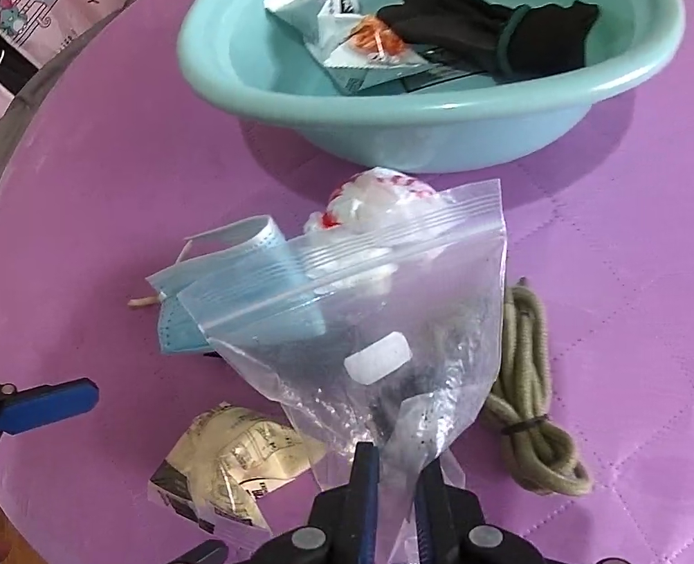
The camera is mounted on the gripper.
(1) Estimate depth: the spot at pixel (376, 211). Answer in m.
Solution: Around 0.174 metres.
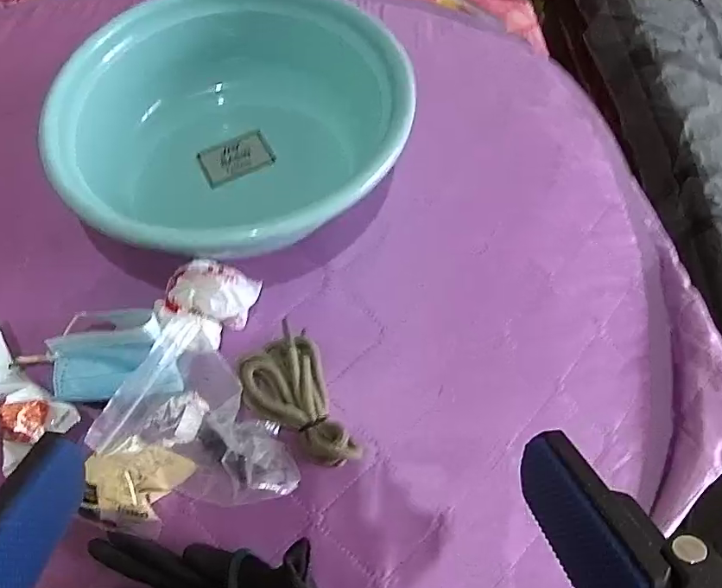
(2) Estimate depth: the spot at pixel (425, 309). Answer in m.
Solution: Around 0.382 metres.
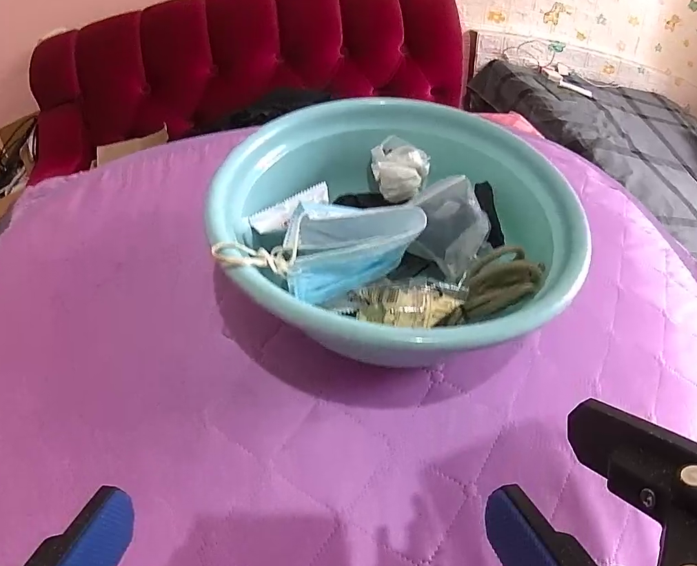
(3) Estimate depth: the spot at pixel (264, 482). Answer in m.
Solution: Around 0.241 metres.
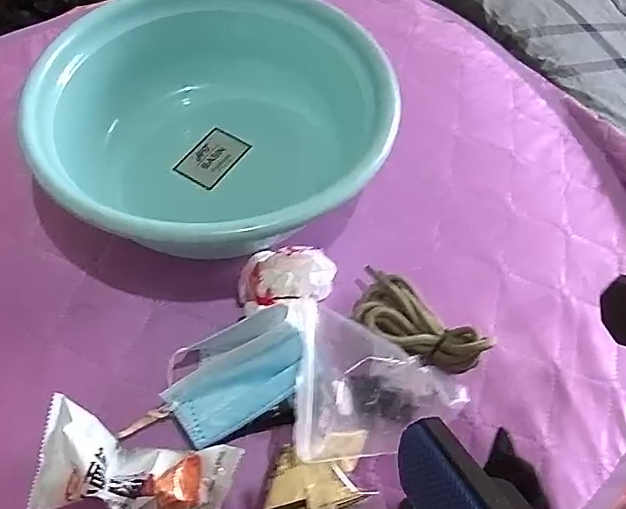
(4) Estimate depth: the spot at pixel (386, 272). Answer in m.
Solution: Around 0.401 metres.
